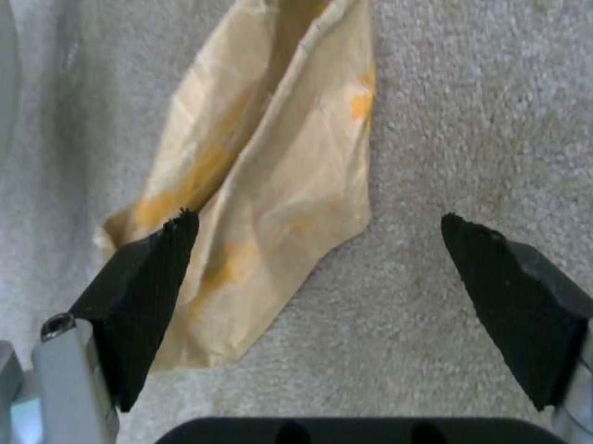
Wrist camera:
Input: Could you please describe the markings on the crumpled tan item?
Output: It has irregular yellow-orange patches on it.
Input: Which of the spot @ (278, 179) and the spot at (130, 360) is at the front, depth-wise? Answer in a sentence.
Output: When the spot @ (278, 179) and the spot at (130, 360) are compared by distance to the camera, the closer is the spot at (130, 360).
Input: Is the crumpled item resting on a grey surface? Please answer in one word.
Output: Yes
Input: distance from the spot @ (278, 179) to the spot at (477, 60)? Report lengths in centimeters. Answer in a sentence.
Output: The segment joining the spot @ (278, 179) and the spot at (477, 60) has a length of 10.6 cm.
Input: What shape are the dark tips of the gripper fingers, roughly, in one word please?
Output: Pointed
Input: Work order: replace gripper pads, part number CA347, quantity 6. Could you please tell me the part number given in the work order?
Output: CA347
